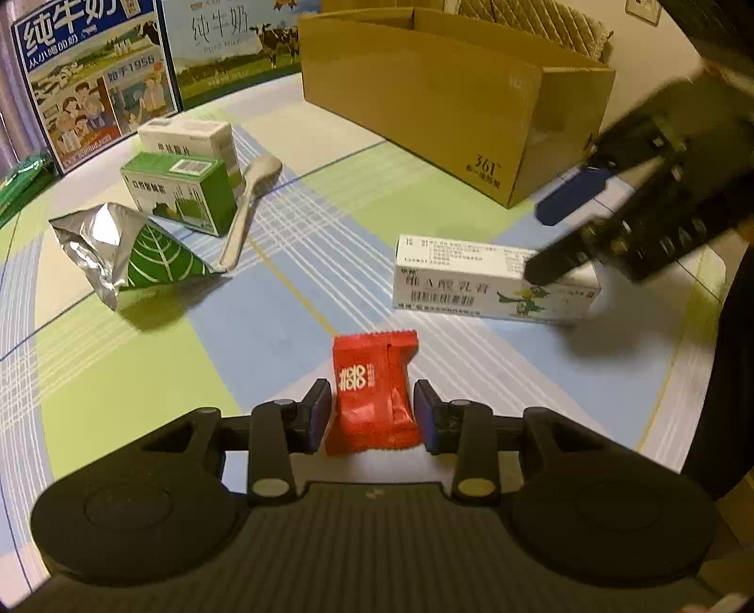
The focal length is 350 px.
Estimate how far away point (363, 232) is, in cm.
26.4
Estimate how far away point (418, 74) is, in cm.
26.6
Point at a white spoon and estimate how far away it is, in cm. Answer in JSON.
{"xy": [263, 167], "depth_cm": 29.6}
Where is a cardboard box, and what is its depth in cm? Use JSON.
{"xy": [498, 105], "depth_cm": 22.8}
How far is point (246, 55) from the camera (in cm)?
43.9
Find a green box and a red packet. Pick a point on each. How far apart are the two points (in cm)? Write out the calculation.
Green box: pixel (189, 190), depth ≈ 22.7 cm
Red packet: pixel (372, 409), depth ≈ 15.3 cm
Gap across the image ≈ 19.0 cm
Depth gap = 22.7 - 15.3 = 7.4 cm
Straight-line distance = √(gap across the image² + depth gap²) = √(19.0² + 7.4²) = 20.4 cm
